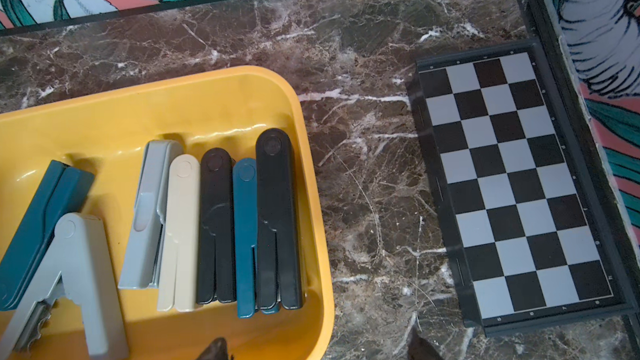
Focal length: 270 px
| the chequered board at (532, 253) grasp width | 11.4 centimetres |
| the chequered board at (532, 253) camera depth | 23.3 centimetres |
